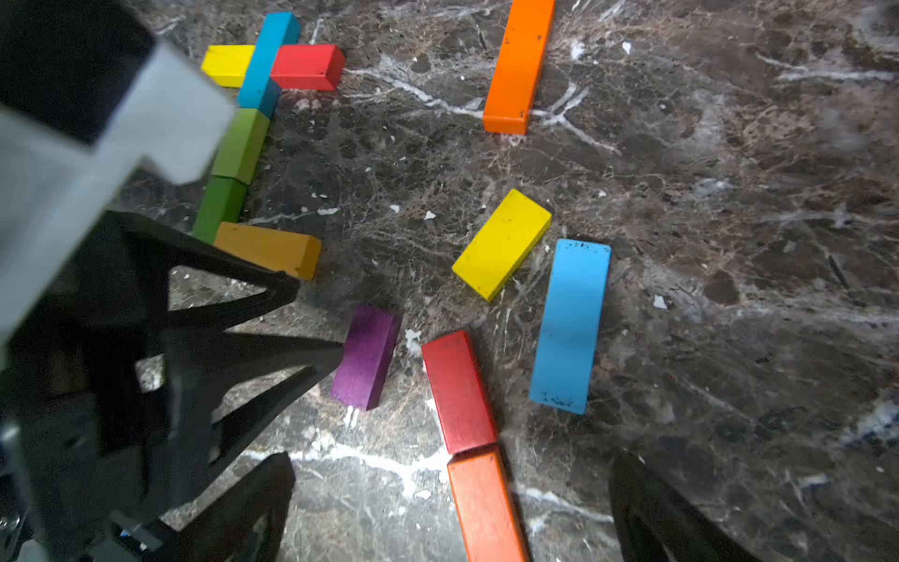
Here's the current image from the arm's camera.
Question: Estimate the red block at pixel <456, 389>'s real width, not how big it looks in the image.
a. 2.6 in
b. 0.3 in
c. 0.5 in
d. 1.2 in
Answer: d

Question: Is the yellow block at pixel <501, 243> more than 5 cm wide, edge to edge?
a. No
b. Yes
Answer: a

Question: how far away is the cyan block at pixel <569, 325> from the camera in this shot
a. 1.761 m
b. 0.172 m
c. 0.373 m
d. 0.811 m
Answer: b

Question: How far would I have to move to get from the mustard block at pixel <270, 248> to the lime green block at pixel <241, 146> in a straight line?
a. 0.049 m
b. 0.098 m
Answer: b

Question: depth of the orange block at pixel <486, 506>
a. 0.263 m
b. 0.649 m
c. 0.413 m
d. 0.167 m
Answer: d

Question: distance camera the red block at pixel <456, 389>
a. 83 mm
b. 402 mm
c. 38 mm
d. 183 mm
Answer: d

